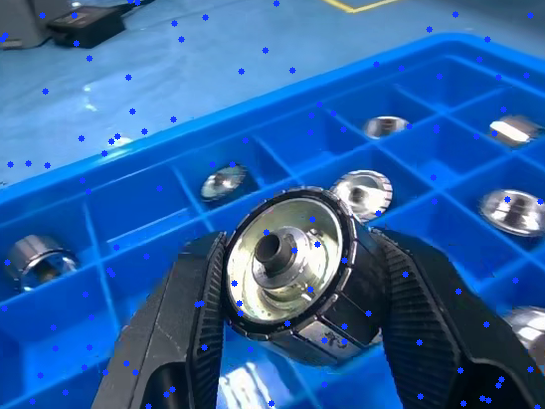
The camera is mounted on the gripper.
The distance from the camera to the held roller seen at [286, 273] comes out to 7.9 centimeters.
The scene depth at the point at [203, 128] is 21.0 centimeters.
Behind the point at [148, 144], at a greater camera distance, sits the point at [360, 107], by 4.8 centimeters.
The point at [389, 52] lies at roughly 24.3 centimeters from the camera.
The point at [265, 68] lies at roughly 38.8 centimeters from the camera.
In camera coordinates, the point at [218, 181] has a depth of 22.0 centimeters.
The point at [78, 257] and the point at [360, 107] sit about 18.8 centimeters from each other.
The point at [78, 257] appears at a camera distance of 20.6 centimeters.
